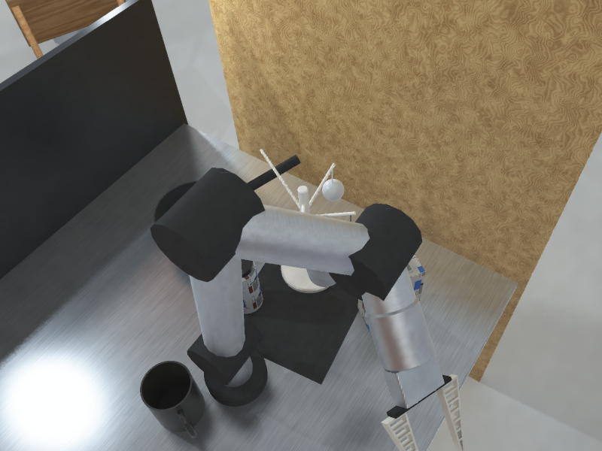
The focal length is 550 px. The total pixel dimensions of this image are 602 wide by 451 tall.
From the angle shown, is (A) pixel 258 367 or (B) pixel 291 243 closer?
(B) pixel 291 243

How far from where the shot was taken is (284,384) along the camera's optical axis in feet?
3.313

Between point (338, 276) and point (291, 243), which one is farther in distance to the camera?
point (338, 276)

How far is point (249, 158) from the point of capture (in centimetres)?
137.8

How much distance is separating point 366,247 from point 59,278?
0.809m

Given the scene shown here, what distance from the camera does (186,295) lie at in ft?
3.747

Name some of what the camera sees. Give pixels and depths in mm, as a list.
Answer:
- ball [332, 189]: 1047 mm
- mug [169, 392]: 1010 mm

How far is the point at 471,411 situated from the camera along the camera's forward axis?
1841mm

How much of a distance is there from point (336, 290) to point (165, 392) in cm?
38.2

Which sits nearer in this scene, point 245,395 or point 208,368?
point 208,368

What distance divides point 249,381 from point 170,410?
0.152 meters

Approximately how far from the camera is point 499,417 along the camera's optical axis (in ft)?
5.980

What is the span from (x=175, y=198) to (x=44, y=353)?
40.9 cm

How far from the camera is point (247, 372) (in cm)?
96.2

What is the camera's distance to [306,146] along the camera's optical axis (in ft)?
5.108

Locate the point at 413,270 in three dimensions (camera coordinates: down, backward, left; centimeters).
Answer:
(7.9, -95.1, -19.4)

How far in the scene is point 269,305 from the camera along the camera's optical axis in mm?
1113

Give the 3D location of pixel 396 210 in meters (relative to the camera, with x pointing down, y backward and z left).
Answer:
(-0.019, -0.684, -0.119)
